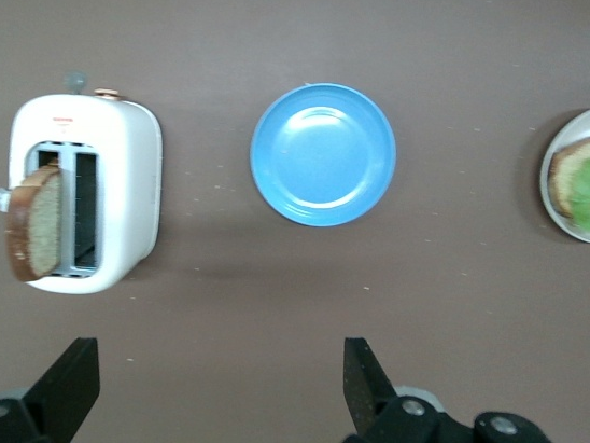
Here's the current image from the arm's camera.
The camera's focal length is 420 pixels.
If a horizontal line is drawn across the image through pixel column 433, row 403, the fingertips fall above it.
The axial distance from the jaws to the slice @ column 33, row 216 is 233 mm.
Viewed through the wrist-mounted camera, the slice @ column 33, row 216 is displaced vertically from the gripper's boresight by 16 mm up.
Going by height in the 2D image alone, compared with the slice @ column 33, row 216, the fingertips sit lower.
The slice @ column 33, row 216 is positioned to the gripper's left.
